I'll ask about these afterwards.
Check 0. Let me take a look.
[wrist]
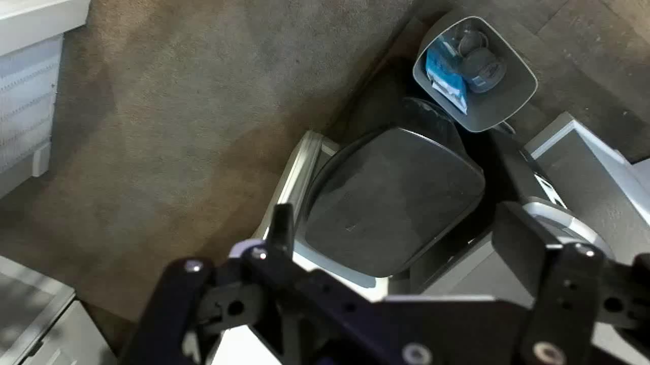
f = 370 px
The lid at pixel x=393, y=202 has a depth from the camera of 29.7 inches.
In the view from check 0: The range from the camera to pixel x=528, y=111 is 44.7 inches.
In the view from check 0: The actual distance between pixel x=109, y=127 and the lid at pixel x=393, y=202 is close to 47.9 inches.
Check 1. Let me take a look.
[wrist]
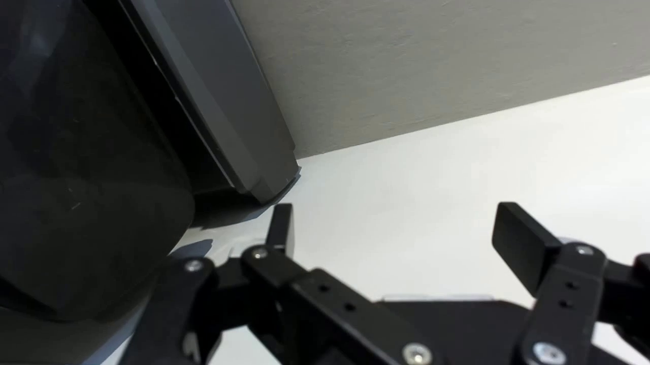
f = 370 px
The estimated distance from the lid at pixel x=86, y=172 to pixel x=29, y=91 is 3.9 inches.
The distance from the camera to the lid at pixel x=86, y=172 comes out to 16.9 inches.
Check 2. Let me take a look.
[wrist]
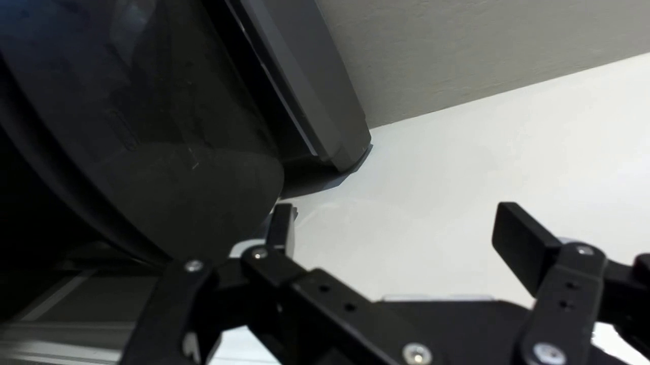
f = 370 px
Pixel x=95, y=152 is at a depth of 13.1 inches.
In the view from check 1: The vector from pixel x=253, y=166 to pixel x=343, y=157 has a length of 8.8 inches.
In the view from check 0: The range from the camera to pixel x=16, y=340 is 70.6 inches.
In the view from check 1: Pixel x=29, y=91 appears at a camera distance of 15.4 inches.
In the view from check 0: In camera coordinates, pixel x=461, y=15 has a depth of 37.1 inches.
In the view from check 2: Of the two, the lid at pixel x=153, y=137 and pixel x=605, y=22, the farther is pixel x=605, y=22.
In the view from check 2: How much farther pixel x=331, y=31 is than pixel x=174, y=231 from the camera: 16.5 inches.
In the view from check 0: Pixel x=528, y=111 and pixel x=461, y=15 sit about 15.4 inches from each other.
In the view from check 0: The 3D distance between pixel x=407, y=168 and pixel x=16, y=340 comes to 83.6 inches.
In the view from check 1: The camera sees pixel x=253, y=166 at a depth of 26.1 inches.
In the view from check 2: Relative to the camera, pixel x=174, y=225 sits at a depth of 15.3 inches.
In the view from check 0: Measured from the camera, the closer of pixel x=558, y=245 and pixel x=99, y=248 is pixel x=558, y=245.
